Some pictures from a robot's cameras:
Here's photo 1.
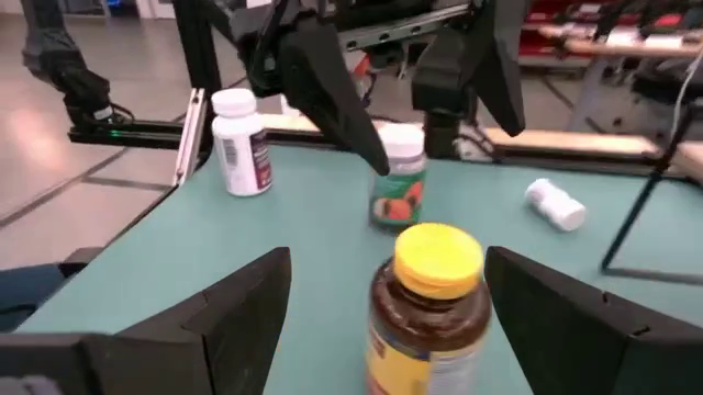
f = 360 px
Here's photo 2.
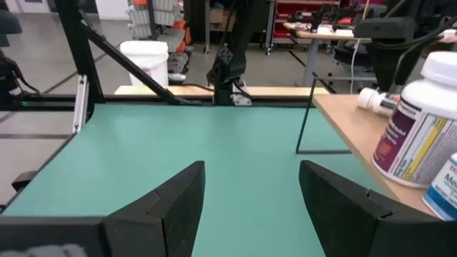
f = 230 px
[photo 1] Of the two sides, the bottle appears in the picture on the left.
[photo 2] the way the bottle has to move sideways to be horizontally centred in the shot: left.
